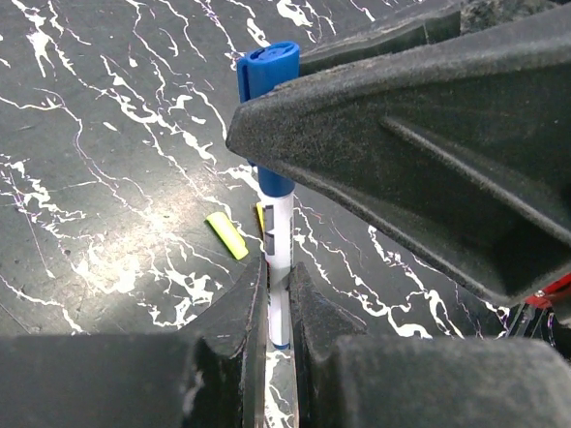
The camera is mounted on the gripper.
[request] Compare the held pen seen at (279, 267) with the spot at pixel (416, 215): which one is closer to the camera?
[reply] the spot at pixel (416, 215)
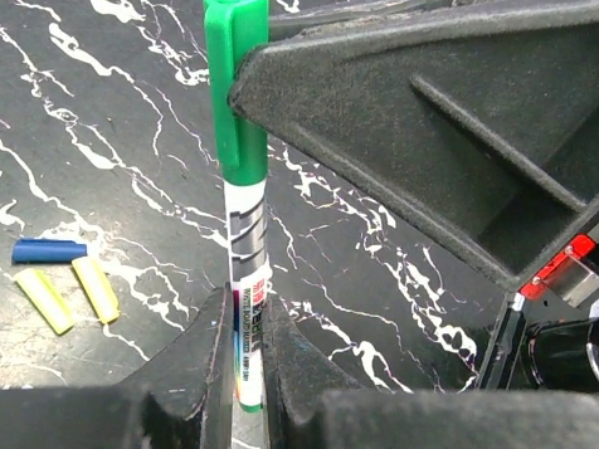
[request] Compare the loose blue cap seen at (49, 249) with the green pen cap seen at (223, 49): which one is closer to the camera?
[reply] the green pen cap
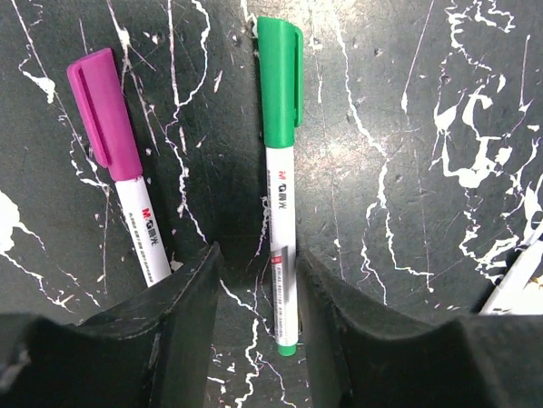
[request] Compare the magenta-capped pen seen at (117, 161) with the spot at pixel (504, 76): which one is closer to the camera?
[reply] the magenta-capped pen seen at (117, 161)
